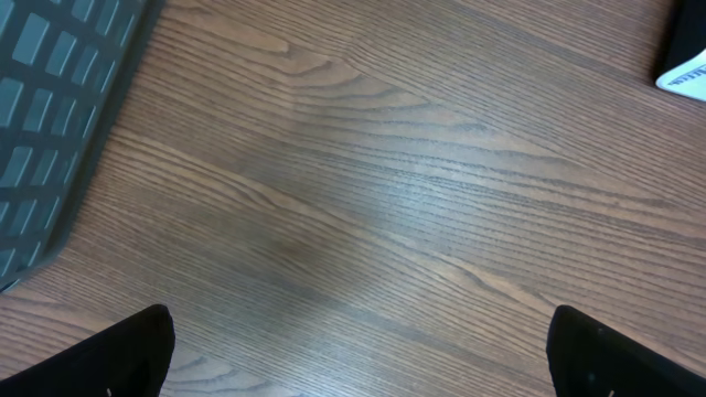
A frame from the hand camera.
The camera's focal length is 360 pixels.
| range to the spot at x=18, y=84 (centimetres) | 19.2 |
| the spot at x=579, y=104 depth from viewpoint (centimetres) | 31.7 |
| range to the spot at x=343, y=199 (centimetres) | 31.5 |
